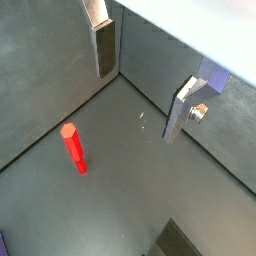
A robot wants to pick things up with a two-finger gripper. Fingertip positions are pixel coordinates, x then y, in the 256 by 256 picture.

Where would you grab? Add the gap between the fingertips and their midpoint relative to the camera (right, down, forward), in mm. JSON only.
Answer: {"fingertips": [[60, 153], [86, 137]], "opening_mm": 43, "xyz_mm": [-84, 20, 255]}

